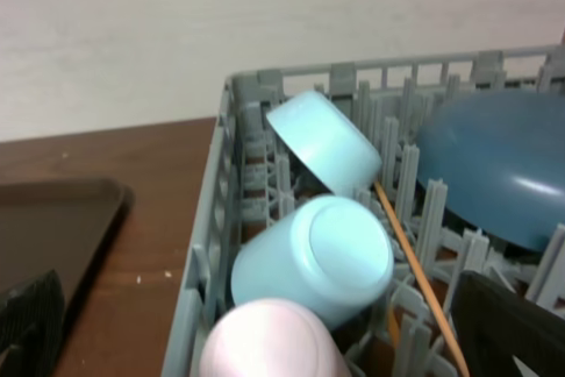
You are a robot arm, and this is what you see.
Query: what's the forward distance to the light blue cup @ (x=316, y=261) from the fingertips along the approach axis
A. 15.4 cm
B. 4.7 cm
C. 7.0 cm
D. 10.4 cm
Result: C.
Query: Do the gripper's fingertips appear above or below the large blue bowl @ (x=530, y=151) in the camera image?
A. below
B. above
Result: A.
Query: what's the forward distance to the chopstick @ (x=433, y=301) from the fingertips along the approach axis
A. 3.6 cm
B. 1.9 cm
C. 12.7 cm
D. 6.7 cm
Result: C.
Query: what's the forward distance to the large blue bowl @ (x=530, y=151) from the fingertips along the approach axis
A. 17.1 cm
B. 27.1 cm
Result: A.
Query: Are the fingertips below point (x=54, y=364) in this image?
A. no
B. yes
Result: A.
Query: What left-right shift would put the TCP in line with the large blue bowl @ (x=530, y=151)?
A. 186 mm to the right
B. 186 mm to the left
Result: A.
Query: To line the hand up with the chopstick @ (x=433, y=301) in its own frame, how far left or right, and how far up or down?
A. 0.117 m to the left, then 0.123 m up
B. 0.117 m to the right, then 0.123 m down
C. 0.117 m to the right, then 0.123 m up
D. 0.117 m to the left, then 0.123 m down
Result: B.
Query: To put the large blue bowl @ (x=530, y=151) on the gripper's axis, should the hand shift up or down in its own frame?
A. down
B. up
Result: A.
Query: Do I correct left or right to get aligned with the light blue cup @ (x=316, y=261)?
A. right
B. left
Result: A.
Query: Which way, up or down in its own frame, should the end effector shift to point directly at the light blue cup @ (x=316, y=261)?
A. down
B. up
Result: A.
